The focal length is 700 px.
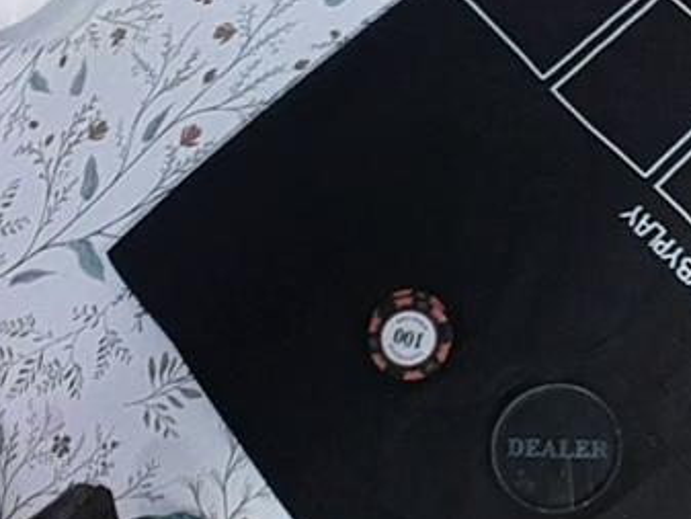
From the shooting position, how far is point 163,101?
0.429 meters

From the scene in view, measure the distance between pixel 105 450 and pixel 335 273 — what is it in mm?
167

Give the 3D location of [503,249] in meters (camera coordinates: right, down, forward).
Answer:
(0.078, -0.005, 0.339)

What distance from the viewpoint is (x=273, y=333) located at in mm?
355

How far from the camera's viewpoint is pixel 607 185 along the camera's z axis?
1.089 ft

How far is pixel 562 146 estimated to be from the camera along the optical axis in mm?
343

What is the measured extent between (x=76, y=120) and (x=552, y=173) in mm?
312

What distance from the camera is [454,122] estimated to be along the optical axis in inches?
14.07

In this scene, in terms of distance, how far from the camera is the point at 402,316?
1.104ft

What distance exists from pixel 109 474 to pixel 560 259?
0.270 metres

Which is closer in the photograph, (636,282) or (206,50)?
(636,282)

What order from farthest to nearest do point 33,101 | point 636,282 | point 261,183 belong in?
point 33,101 > point 261,183 > point 636,282

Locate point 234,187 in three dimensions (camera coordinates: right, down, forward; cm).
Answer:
(-5.9, -3.8, 37.0)

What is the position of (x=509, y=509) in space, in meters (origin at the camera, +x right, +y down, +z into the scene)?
(0.074, 0.117, 0.305)

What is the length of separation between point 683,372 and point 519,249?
0.101 meters

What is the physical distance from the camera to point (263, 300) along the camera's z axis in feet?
1.175

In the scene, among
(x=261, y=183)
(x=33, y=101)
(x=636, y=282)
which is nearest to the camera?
(x=636, y=282)

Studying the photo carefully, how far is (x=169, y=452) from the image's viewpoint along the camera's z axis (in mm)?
363

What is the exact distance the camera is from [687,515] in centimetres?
28.1

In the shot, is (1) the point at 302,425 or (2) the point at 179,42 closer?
(1) the point at 302,425

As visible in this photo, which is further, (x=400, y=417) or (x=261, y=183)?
(x=261, y=183)

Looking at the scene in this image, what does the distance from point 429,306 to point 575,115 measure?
0.126m

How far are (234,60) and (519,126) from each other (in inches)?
7.26
